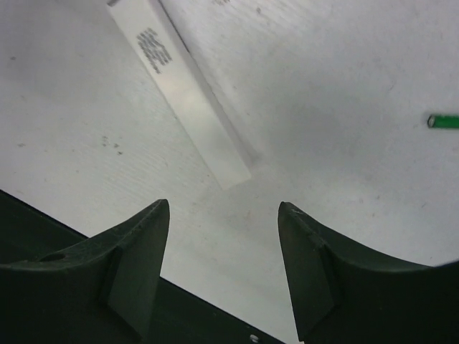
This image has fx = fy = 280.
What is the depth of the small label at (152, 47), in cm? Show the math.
True span ~ 2.5 cm
Edge pixels: (143, 32), (164, 65)
Apparent span = sqrt((164 - 143)**2 + (65 - 32)**2) = 39 px
Distance from the camera = focal length * true span / apparent span = 280 * 2.5 / 39 = 17.9 cm
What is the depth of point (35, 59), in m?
0.23
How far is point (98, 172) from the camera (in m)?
0.27
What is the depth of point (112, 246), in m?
0.08
